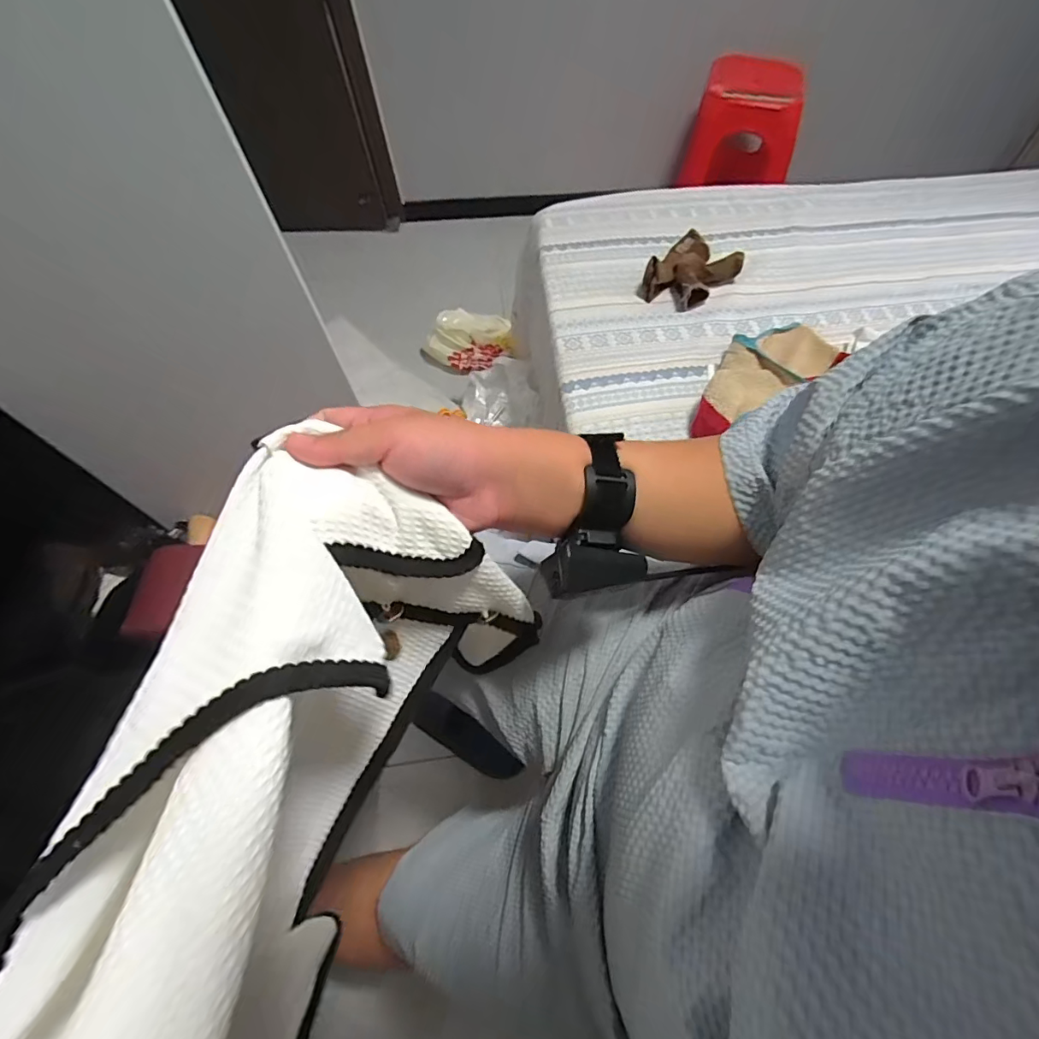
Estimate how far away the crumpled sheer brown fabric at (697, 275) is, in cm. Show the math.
Edge pixels: (637, 294), (744, 255)
Real size ≈ 21.0 cm
Size in the image = √((744 - 637)² + (294 - 255)²) = 114 px
Focal length ≈ 490 px
Distance from the camera = focal length · real size / size in the image = 490 · 21.0 / 114 = 90.3 cm
